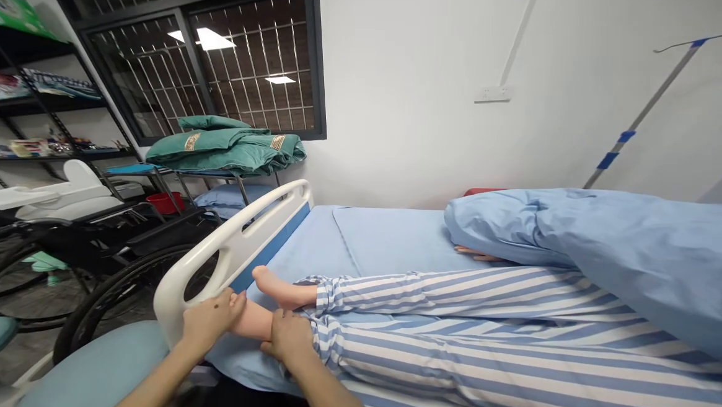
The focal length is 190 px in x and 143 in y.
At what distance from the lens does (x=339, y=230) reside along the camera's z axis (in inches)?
34.16

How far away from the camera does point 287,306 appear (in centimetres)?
47.6

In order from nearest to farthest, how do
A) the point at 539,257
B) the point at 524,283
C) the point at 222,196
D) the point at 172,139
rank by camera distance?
1. the point at 524,283
2. the point at 539,257
3. the point at 172,139
4. the point at 222,196

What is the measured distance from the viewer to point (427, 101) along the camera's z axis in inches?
46.81

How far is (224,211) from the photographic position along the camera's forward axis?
1.425 metres

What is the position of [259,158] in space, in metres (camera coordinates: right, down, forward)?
(-0.564, -0.328, 0.978)

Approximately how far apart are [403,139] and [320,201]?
0.794 metres

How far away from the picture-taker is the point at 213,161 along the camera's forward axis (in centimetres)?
96.6

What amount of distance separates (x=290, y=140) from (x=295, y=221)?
2.403ft

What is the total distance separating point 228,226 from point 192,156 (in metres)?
1.028

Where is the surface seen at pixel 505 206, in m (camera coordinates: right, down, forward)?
(0.441, 0.012, 0.696)

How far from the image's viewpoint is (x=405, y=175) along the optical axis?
1297 mm

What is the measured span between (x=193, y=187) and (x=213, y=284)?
2.377 m

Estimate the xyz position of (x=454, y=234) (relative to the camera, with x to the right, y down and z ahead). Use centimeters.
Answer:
(34.4, 15.3, 81.5)

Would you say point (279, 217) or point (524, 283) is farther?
point (279, 217)

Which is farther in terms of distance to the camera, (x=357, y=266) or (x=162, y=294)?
(x=357, y=266)

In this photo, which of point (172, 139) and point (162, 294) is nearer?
point (162, 294)

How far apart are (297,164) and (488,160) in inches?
48.74

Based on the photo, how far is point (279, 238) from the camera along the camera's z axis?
2.353 ft

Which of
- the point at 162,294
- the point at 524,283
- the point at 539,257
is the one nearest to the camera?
the point at 162,294

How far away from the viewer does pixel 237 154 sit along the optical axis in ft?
2.918

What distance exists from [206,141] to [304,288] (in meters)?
1.135

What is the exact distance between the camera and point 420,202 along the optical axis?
4.425 ft
